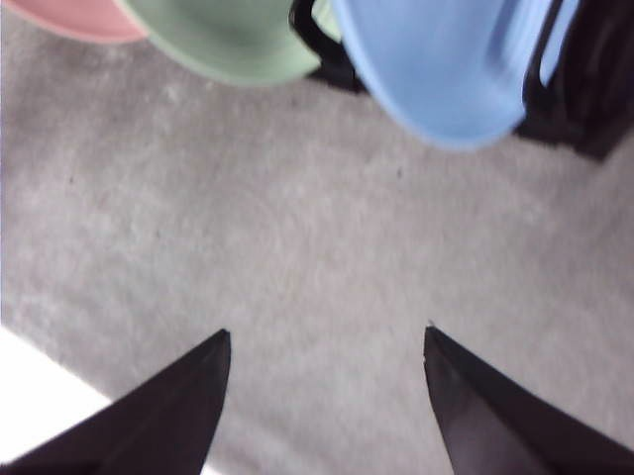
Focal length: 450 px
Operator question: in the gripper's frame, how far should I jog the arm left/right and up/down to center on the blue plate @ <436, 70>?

5.7 centimetres right, then 6.8 centimetres up.

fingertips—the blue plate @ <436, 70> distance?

Approximately 16.9 centimetres.

